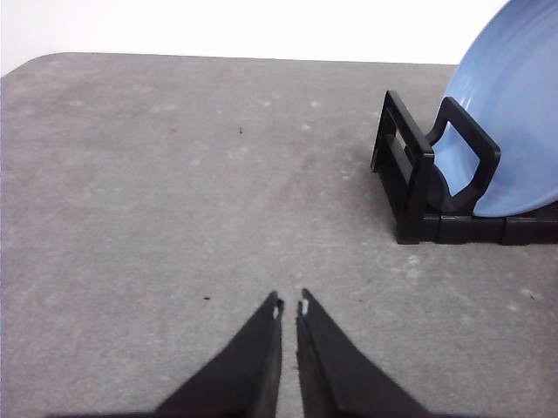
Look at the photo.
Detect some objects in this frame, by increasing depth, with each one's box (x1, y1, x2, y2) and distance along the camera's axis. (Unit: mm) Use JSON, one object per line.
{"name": "black dish rack", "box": [371, 91, 558, 245], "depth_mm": 296}
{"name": "light blue plate", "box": [433, 0, 558, 217], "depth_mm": 362}

